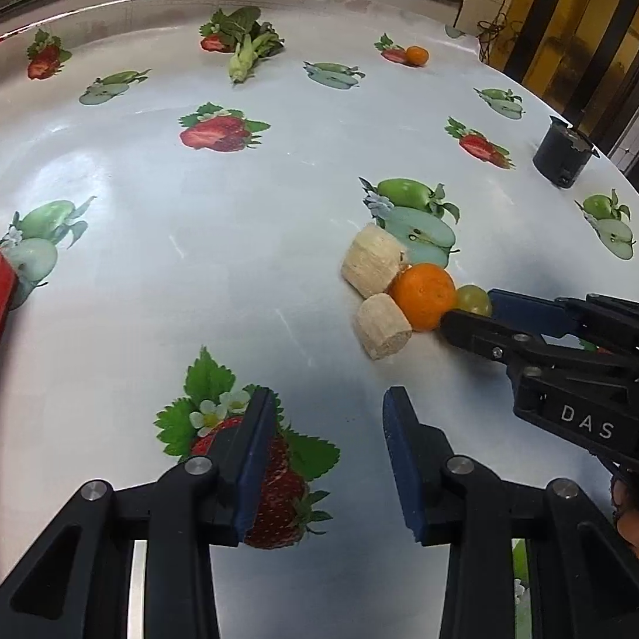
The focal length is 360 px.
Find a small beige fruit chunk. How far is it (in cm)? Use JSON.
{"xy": [380, 326], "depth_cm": 16.7}
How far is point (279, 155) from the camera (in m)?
0.256
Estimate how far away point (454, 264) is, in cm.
22.7
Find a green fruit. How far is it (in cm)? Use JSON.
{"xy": [429, 239], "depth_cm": 23.5}
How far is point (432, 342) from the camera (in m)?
0.191
